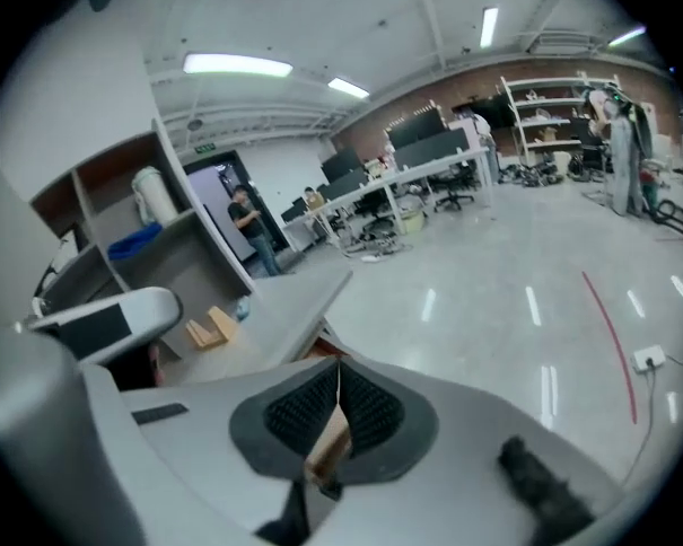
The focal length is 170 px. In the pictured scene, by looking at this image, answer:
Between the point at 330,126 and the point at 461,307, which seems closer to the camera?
the point at 461,307

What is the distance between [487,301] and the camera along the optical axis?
839 mm

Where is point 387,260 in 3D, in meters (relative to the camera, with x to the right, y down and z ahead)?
(0.506, -0.142, 1.823)

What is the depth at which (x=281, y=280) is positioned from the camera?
1.387 feet

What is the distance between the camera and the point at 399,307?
117.6cm

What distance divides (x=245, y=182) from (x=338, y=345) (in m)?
3.836

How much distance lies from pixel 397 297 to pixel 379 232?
1.344m

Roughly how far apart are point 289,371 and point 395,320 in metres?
1.109

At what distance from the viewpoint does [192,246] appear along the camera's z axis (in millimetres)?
430

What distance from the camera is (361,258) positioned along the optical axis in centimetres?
213.2

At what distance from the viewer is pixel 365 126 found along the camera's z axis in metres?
3.685

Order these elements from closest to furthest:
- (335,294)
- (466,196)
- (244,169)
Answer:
(335,294) → (466,196) → (244,169)

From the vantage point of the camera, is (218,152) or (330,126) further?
(330,126)

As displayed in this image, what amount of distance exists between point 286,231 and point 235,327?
3.482 meters

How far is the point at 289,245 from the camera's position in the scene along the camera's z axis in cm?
361.3

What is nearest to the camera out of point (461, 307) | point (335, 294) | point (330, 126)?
point (335, 294)

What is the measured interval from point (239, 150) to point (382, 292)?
3.847m

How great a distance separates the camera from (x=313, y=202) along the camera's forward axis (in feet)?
8.613

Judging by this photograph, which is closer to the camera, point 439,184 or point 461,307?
point 461,307

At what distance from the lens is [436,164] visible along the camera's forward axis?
1454mm

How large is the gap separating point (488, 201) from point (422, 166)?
1.238m

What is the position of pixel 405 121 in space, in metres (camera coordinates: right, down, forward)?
(0.693, -1.630, 1.408)

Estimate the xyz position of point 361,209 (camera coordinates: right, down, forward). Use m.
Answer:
(0.352, -1.102, 2.830)
